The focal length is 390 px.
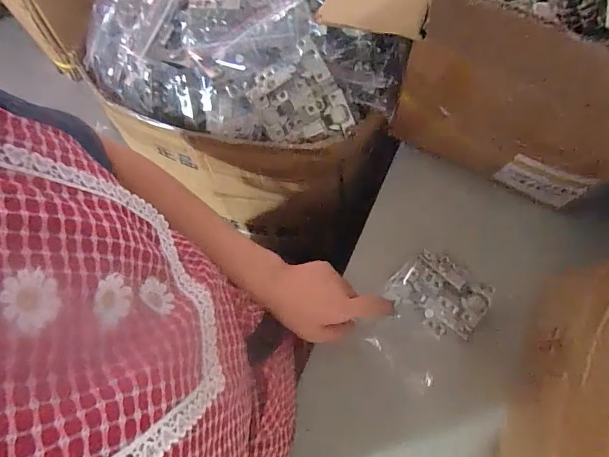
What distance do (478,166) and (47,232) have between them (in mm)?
496

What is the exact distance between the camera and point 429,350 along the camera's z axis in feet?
1.599

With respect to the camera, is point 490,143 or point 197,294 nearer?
point 197,294

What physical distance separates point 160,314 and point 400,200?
43.0cm

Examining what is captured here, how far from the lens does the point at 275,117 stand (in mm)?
520

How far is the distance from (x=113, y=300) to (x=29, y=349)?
0.160ft

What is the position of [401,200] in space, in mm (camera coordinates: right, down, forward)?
(147, -43, 594)

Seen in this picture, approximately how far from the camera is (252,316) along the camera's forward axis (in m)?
0.410

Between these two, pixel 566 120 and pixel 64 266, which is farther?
pixel 566 120

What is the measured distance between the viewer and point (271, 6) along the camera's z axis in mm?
508

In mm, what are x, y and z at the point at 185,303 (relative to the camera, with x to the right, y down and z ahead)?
(-81, 51, 267)

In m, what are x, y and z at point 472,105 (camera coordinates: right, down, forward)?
(0.191, -0.140, 0.447)

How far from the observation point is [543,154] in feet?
1.471

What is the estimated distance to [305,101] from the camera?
20.49 inches

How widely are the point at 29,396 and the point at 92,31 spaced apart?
569 mm

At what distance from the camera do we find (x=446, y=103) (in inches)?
18.25

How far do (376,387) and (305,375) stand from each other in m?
0.090

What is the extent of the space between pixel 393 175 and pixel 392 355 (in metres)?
0.255

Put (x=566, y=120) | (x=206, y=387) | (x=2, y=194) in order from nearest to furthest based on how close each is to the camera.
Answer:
1. (x=2, y=194)
2. (x=206, y=387)
3. (x=566, y=120)

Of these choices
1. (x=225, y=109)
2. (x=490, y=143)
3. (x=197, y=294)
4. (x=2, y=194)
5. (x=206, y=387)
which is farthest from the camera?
(x=225, y=109)

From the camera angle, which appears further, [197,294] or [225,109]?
[225,109]

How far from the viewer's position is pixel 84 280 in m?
0.212

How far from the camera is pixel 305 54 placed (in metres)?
0.508
